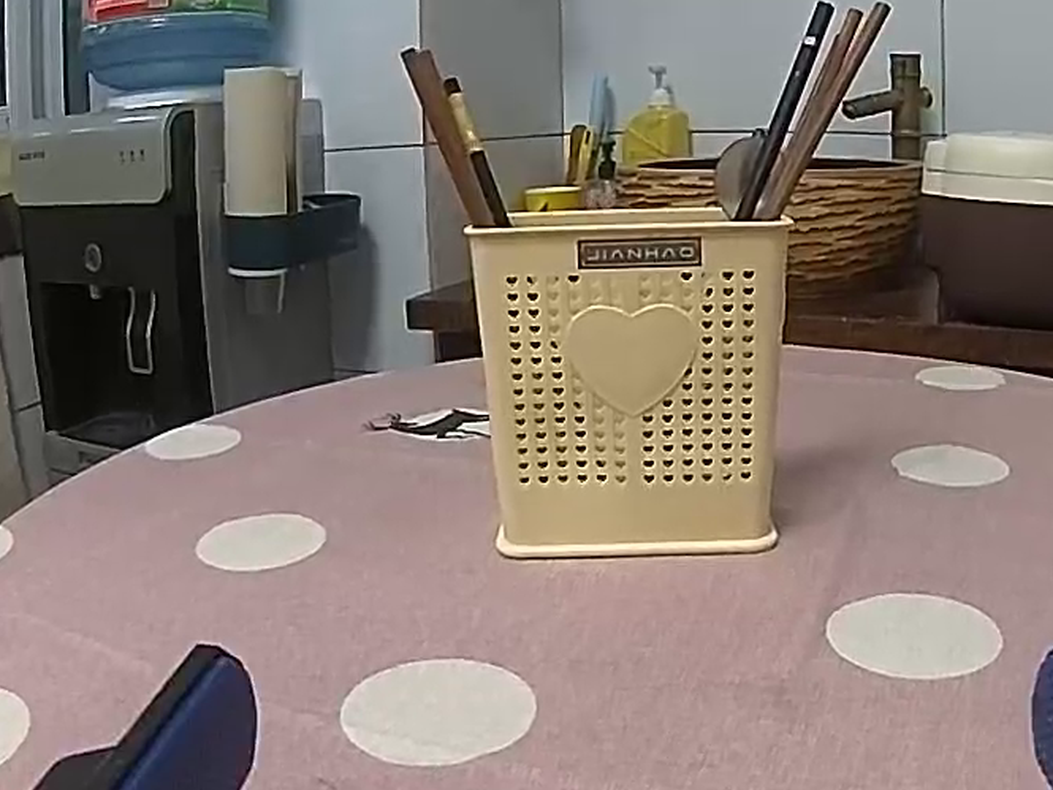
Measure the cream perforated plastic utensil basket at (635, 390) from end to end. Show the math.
Actual size ≈ 16.1 cm
Edge pixels: (628, 212), (637, 553)
Apparent size = √((637 - 628)² + (553 - 212)²) = 341 px
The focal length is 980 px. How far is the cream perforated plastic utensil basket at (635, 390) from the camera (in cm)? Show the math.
Distance from the camera = focal length × actual size / apparent size = 980 × 16.1 / 341 = 46.3 cm
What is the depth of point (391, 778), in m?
0.293
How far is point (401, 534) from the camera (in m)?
0.484
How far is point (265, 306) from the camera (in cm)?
108.1
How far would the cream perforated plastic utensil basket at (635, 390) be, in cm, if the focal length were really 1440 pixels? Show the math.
Distance from the camera = focal length × actual size / apparent size = 1440 × 16.1 / 341 = 68.0 cm
